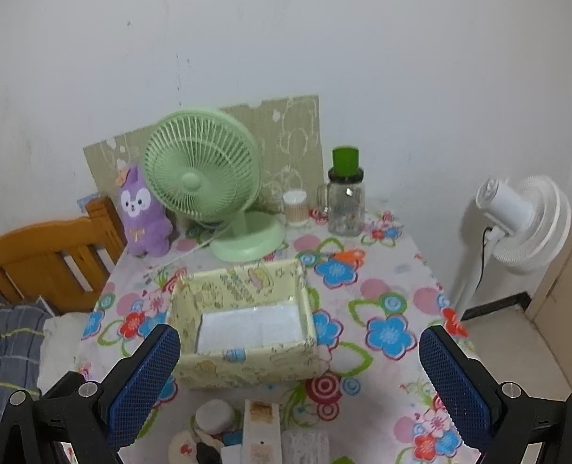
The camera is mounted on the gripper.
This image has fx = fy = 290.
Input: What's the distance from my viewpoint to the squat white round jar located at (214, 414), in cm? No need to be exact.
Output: Somewhere near 32 cm.
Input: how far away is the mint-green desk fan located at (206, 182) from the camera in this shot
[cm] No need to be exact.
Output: I'd estimate 44 cm.
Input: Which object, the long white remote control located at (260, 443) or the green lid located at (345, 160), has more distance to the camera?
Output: Farther: the green lid
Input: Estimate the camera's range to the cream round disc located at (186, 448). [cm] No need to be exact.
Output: Its depth is about 28 cm.
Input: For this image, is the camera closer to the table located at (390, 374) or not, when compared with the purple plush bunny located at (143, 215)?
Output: Yes.
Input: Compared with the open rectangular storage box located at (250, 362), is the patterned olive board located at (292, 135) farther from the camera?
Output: Yes.
